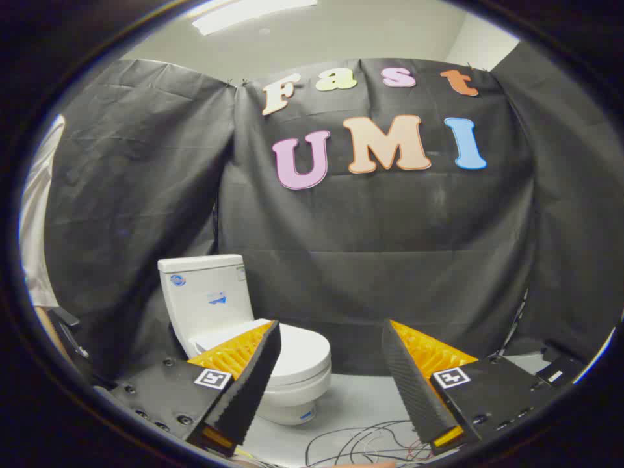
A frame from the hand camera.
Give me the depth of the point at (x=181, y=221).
0.866 m
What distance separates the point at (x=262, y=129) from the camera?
0.996 m
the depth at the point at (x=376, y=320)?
0.792 m
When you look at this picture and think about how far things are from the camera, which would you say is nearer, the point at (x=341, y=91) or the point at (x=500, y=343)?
The point at (x=500, y=343)
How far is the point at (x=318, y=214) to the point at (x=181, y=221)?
0.648 m
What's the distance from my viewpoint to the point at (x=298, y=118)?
0.903 m
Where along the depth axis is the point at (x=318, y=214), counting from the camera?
0.892 m
